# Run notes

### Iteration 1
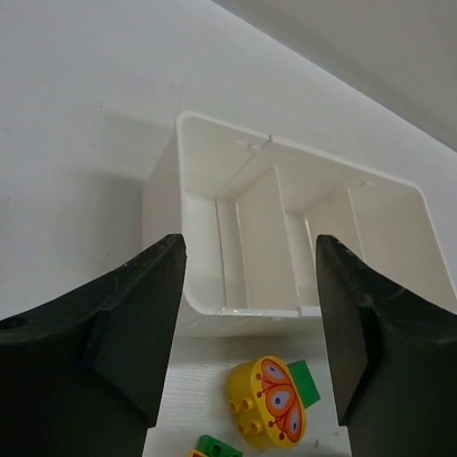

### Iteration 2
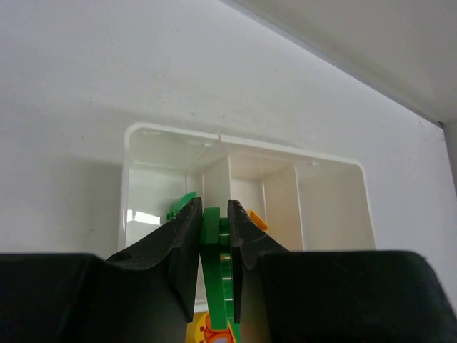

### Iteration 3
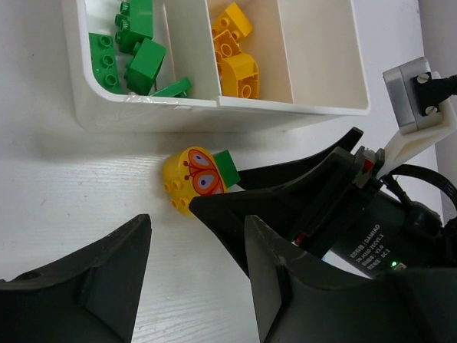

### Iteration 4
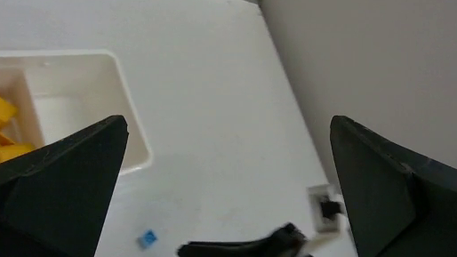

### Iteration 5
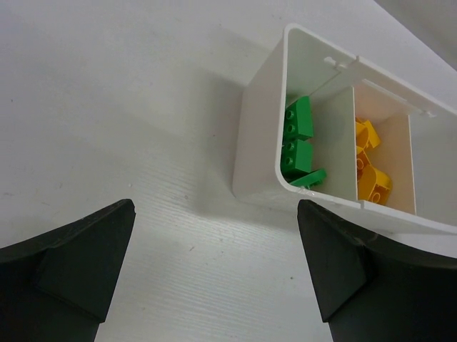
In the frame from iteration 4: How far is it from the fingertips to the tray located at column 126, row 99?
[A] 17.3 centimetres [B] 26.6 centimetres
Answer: [B] 26.6 centimetres
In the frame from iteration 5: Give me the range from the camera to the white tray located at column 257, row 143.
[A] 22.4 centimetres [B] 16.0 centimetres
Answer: [A] 22.4 centimetres
